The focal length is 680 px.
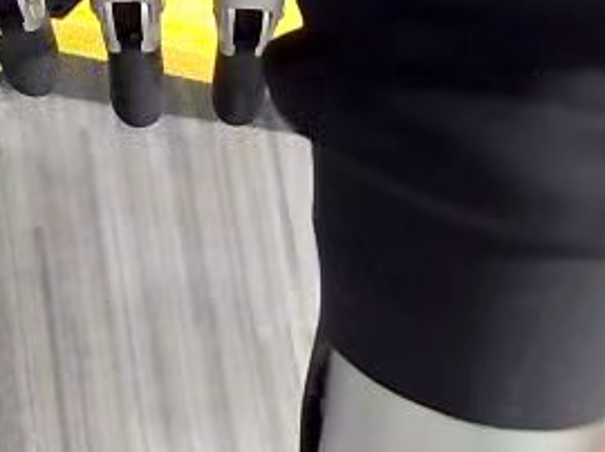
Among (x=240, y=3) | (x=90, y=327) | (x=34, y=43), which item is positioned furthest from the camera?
(x=90, y=327)

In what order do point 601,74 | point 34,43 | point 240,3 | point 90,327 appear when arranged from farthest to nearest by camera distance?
1. point 90,327
2. point 34,43
3. point 240,3
4. point 601,74

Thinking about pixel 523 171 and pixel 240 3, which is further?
pixel 240 3

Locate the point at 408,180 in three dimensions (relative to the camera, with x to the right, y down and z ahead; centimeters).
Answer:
(0.9, -0.4, 5.5)

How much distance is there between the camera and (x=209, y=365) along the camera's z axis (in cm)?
74.4

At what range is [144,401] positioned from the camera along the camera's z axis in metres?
0.676

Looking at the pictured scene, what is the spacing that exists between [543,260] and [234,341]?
2.425 ft

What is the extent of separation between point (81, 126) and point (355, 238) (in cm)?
70.1

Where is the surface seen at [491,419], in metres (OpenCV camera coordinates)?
(0.018, 0.019, 0.066)

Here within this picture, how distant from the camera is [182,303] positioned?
74.2cm

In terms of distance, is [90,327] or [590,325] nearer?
[590,325]

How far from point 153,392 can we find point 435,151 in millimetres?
677

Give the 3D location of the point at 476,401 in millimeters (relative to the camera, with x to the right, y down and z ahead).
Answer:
(16, 17, 65)

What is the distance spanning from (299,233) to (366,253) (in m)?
0.841

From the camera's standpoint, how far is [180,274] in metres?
0.749

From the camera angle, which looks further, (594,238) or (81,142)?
(81,142)

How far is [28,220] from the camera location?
0.643 m

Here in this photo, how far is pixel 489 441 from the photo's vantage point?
0.220 ft

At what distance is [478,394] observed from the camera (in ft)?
0.213

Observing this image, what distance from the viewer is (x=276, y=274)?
85.5 cm

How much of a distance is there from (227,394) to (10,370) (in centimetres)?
24.5

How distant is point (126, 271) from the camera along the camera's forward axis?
702 mm
